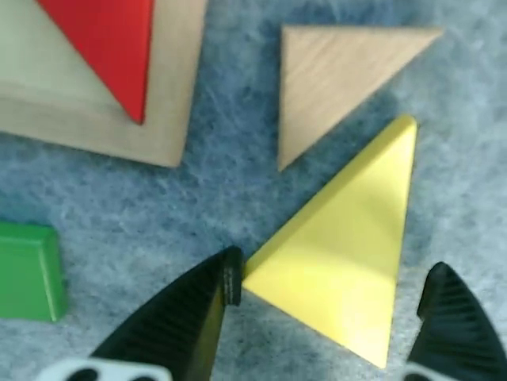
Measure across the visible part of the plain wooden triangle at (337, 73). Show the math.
Actual size ≈ 2.2 cm
Endpoints: (296, 25), (361, 101)
Apparent size = sqrt((361 - 296)^2 + (101 - 25)^2) = 100 px
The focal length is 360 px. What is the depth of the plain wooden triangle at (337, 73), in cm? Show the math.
Depth = focal length * actual size / apparent size = 360 * 2.2 / 100 = 7.9 cm
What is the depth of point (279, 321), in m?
0.131
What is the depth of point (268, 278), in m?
0.108
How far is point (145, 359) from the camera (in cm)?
7.7
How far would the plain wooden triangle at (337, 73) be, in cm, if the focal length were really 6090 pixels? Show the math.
Depth = focal length * actual size / apparent size = 6090 * 2.2 / 100 = 134.0 cm
